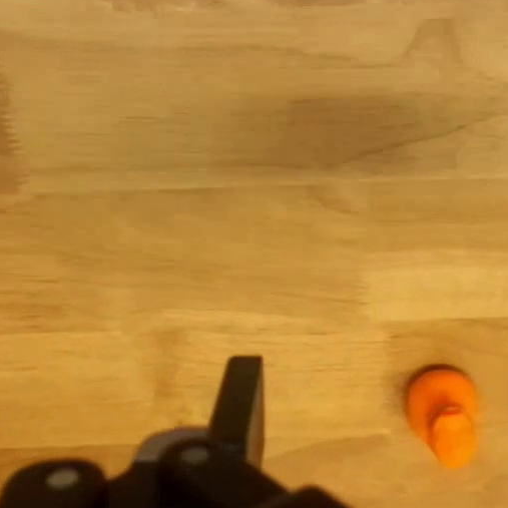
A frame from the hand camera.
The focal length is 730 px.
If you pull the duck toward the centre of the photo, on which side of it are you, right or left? left
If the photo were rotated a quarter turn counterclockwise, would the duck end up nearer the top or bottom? top
